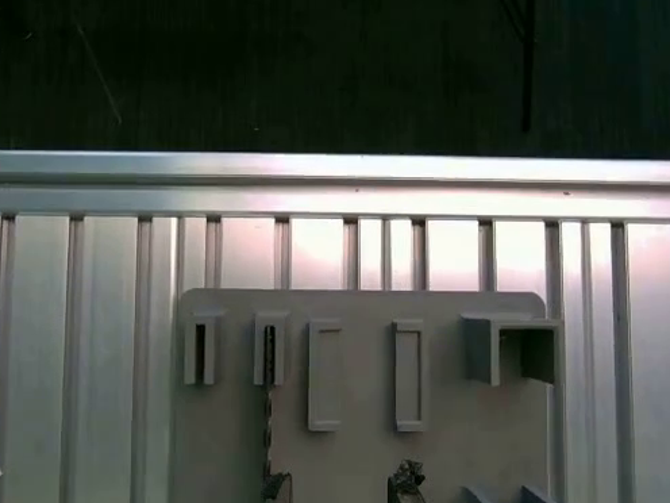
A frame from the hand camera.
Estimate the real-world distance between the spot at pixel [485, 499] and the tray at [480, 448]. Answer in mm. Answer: The distance is about 31 millimeters.
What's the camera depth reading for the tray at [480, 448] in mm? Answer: Approximately 301 millimeters.
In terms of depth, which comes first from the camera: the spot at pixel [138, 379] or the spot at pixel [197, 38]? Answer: The spot at pixel [138, 379], by the look of it.
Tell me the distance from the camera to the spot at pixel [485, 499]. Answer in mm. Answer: Maybe 277 millimeters.
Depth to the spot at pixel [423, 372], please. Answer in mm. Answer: The camera is 290 millimeters from the spot at pixel [423, 372].
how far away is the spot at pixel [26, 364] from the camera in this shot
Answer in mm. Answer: It's roughly 289 millimeters from the lens.
